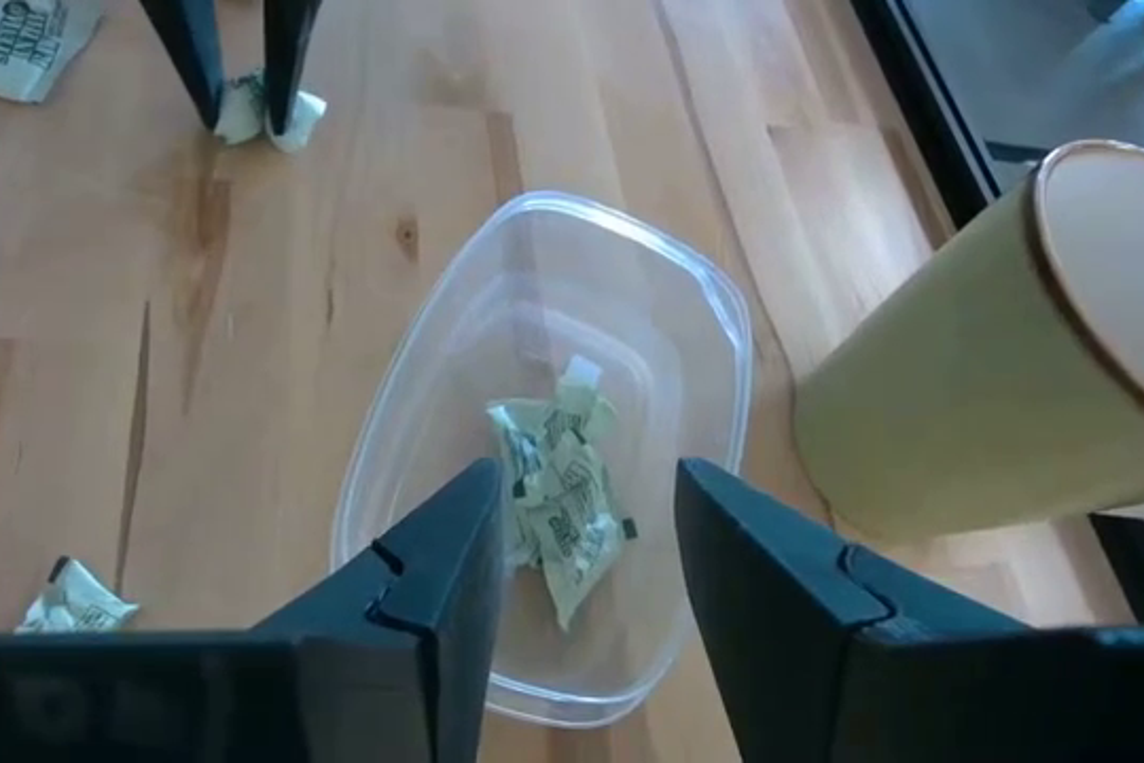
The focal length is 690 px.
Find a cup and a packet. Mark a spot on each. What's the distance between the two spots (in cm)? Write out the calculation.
Cup: pixel (1013, 401), depth ≈ 17.4 cm
Packet: pixel (9, 54), depth ≈ 23.6 cm
Offset across the image ≈ 32.6 cm
Depth offset = 23.6 - 17.4 = 6.2 cm
Total distance = √(offset across the image² + depth offset²) = √(32.6² + 6.2²) = 33.2 cm
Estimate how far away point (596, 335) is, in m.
0.26
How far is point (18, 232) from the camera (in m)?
0.21
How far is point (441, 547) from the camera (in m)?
0.07
